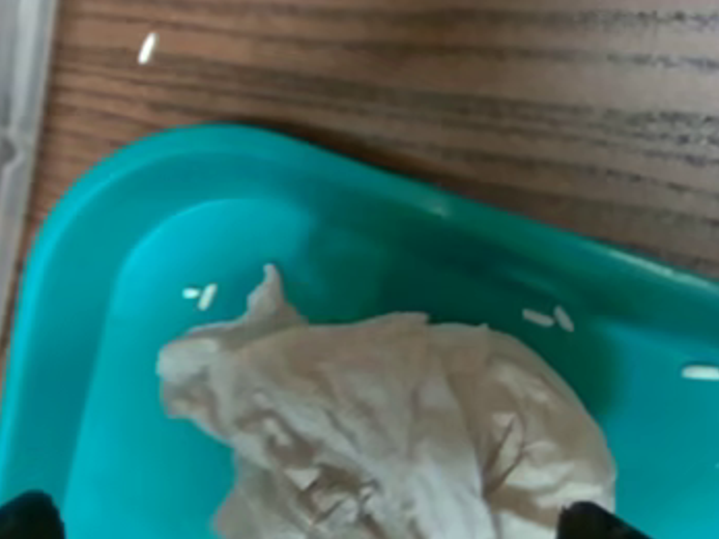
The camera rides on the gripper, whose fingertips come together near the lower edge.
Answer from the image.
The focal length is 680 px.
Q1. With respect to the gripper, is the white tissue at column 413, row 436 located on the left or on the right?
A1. Right

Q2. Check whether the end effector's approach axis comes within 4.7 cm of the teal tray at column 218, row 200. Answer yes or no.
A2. Yes

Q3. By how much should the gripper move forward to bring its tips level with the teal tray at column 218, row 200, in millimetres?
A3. 69 mm

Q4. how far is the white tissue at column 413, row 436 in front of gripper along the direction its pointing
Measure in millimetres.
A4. 8 mm

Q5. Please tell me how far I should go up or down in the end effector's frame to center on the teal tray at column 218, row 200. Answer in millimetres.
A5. Up by 26 mm

